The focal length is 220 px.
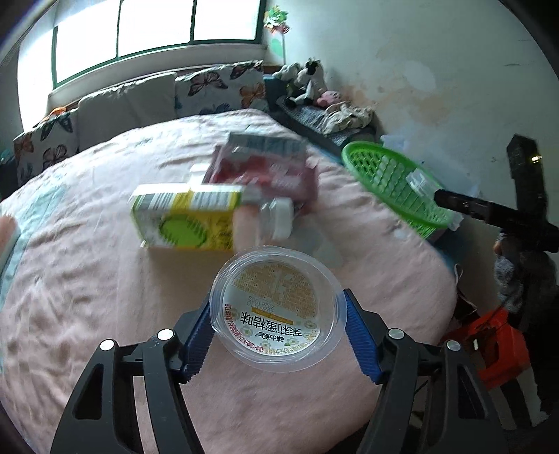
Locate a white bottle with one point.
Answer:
[275, 216]

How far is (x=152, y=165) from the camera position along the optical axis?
31.0cm

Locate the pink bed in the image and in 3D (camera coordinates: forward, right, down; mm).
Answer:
[104, 297], at (151, -169, 58)

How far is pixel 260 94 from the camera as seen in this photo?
1086mm

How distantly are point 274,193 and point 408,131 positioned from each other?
3.387 feet

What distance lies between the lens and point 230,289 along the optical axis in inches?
4.14

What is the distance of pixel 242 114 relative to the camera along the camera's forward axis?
1.709ft

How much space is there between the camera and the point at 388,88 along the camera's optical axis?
2.695 ft

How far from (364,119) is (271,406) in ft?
3.919

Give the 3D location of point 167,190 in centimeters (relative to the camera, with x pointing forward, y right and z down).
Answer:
(18.1, -10.5, -4.4)

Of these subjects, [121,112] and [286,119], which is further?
[286,119]

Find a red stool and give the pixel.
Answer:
[496, 342]

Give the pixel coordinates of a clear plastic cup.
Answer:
(275, 293)

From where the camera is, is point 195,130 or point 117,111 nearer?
point 195,130

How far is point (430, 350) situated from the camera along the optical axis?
6.2cm

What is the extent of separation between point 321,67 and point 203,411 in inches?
60.88

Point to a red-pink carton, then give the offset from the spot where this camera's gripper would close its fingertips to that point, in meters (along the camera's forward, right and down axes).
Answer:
(266, 168), offset (0.102, -0.014, -0.112)

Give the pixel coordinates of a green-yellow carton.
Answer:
[185, 216]

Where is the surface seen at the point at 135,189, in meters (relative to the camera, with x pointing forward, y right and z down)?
(0.262, -0.213, -0.071)

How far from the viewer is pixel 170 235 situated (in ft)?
0.610

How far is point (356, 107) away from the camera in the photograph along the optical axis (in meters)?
1.016

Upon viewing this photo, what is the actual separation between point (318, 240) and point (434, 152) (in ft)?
3.145

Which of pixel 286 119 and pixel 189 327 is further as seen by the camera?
pixel 286 119
